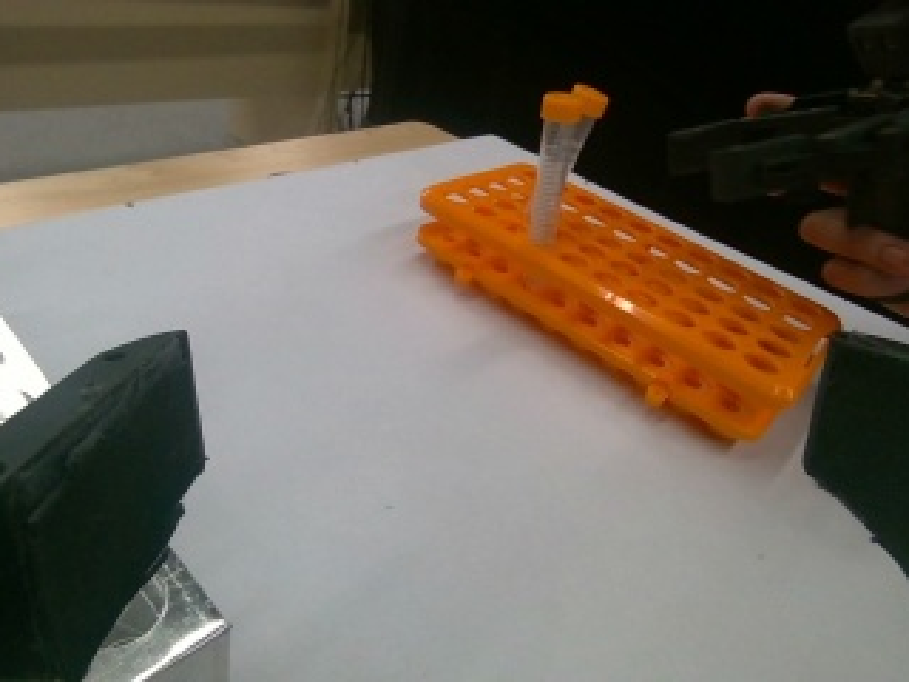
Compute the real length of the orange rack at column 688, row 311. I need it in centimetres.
Approximately 23.9 centimetres.
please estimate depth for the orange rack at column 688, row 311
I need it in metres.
Approximately 0.333 metres.
